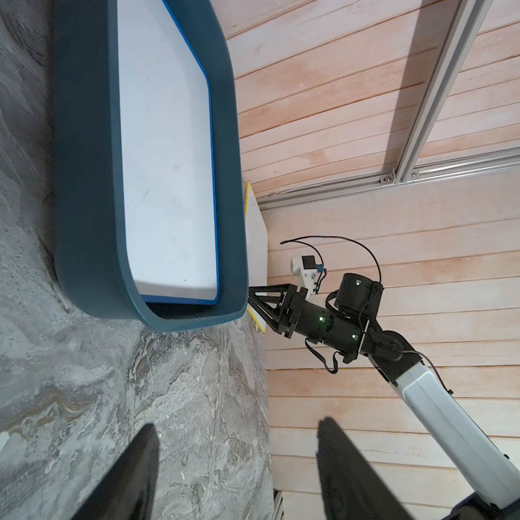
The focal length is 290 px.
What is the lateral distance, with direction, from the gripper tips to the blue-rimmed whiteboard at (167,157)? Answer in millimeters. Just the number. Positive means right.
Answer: -75
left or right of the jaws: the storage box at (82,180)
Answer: left
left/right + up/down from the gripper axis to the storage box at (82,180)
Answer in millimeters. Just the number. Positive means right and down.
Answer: [-93, -52]
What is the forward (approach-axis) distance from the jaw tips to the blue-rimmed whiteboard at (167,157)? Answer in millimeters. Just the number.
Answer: 262
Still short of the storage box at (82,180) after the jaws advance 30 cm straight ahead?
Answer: Nope
